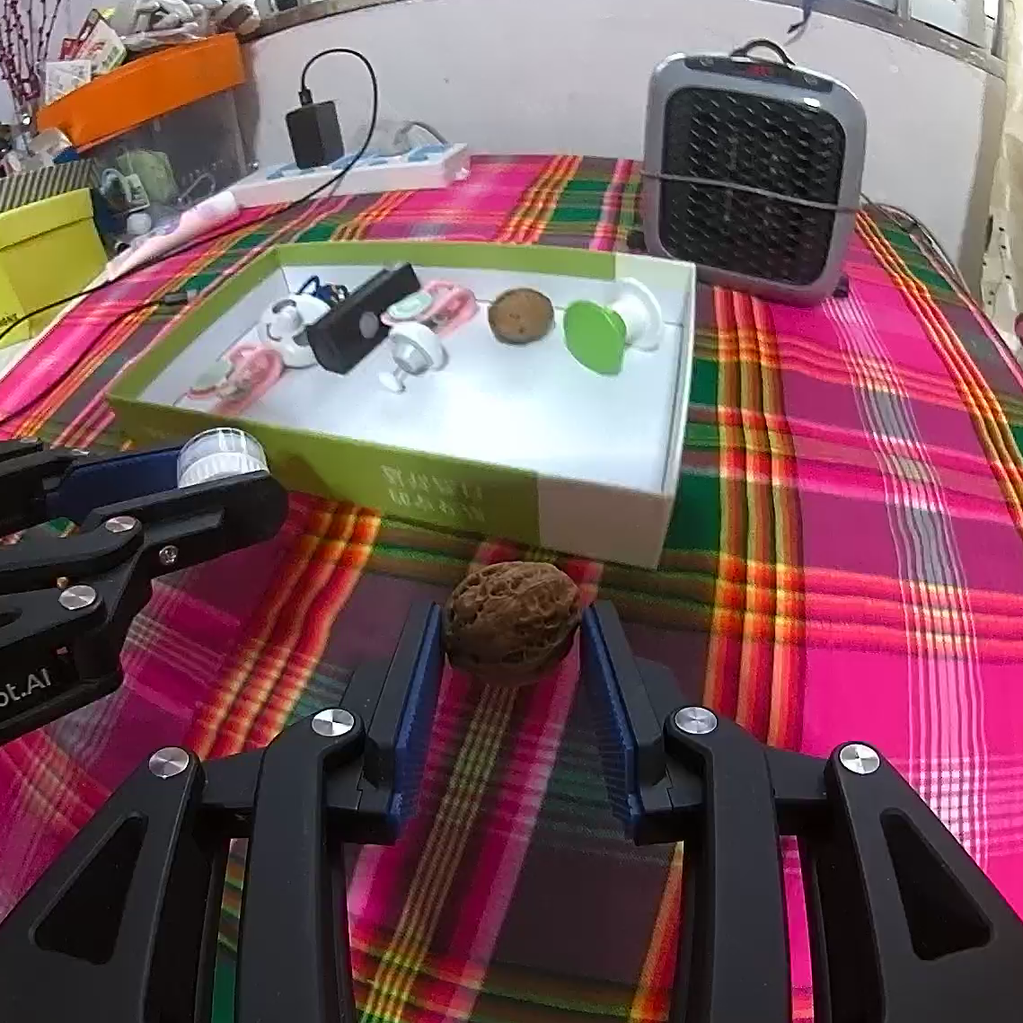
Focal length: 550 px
### If the column index for the grey fan heater were accidentally copied from the brown wrinkled walnut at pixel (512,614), would it be too large or too small, with columns numbered left to right?
too small

### If held right in front of the wrist camera, which would block more of the view, the grey fan heater or the brown wrinkled walnut?
the grey fan heater

### If a robot cleared objects in order of distance from the camera, farthest first, would the brown wrinkled walnut be cleared before the grey fan heater?
no

### Nudging the grey fan heater so it sits nearer the image's vertical centre line means moving it which way, right or left?
left

### Considering only the brown wrinkled walnut and the grey fan heater, is the brown wrinkled walnut in the background or the foreground?
the foreground

### If one were laid flat on top of the other, which could end up completely hidden from above, the grey fan heater or the brown wrinkled walnut?
the brown wrinkled walnut

